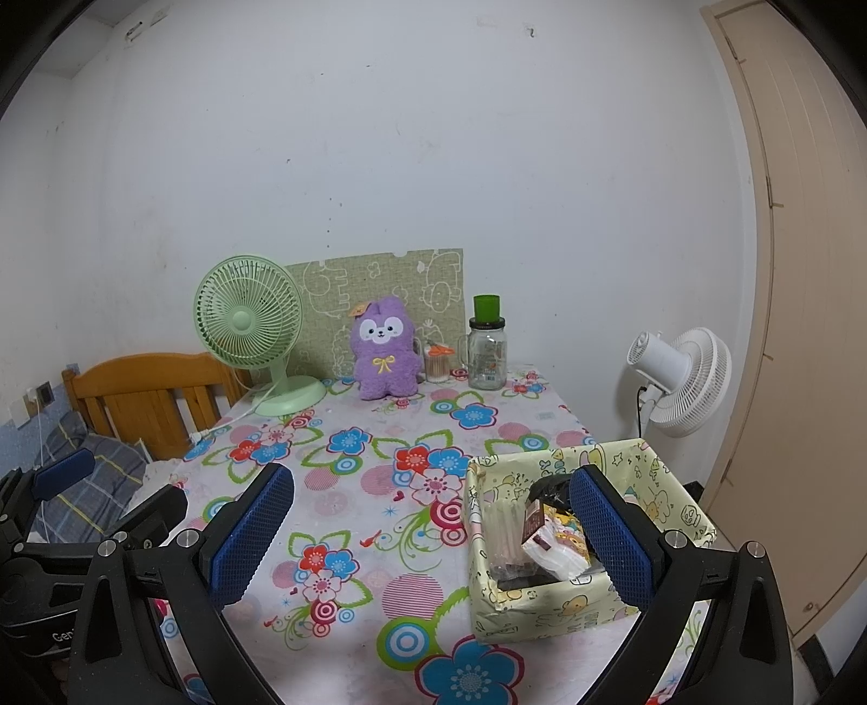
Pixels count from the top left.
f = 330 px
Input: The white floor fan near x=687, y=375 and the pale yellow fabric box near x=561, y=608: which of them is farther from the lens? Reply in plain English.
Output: For the white floor fan near x=687, y=375 versus the pale yellow fabric box near x=561, y=608, the deeper object is the white floor fan.
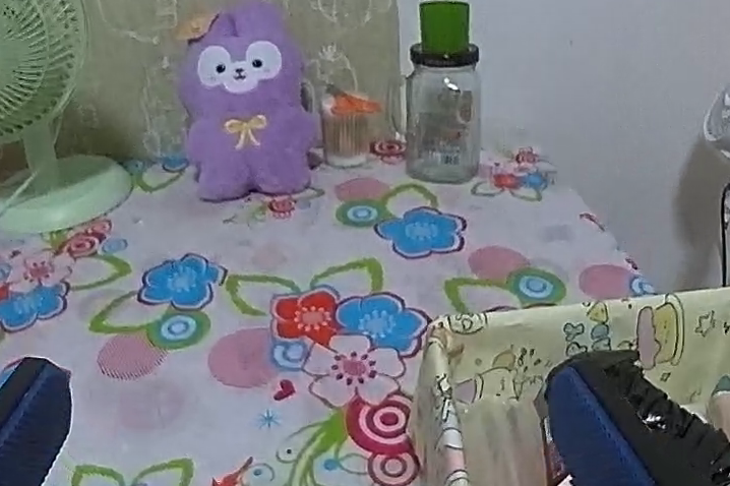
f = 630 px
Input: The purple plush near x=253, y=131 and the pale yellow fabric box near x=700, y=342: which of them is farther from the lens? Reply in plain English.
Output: For the purple plush near x=253, y=131 versus the pale yellow fabric box near x=700, y=342, the deeper object is the purple plush.
